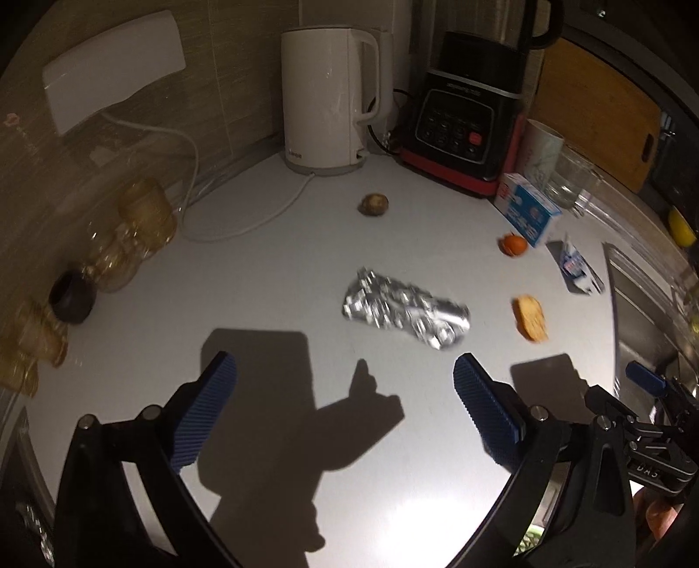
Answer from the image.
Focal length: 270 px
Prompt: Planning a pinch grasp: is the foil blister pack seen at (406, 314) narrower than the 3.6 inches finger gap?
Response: yep

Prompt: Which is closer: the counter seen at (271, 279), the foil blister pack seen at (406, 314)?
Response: the foil blister pack

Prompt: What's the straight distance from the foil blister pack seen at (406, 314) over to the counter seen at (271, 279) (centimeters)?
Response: 14.8 centimeters

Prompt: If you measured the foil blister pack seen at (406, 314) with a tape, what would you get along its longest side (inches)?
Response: 4.9 inches

